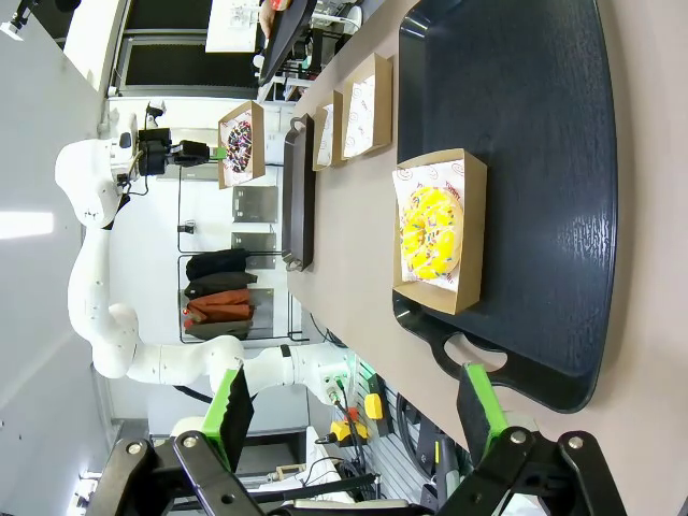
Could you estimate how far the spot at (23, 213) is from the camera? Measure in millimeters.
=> 2063 millimeters
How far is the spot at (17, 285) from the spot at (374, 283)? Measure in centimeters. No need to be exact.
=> 267 centimeters
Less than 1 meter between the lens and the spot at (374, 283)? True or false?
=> True
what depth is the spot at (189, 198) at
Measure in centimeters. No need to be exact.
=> 395 centimeters
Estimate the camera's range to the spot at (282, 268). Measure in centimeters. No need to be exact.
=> 441 centimeters
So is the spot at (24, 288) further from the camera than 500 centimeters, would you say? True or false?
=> False
